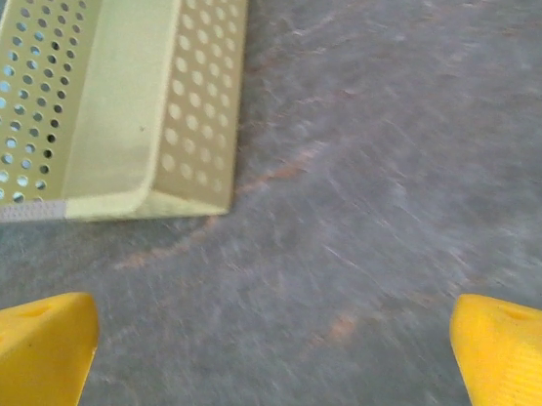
(1) Report the distance the yellow-green basket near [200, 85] lies ahead of the fingertips along the gripper's heading. Answer in inches.
Solution: 6.4
(2) How much should the hand move in the plane at right angles to the fingers to point right at the yellow-green basket? Answer in inches.
Solution: 1.8 left, 0.6 up
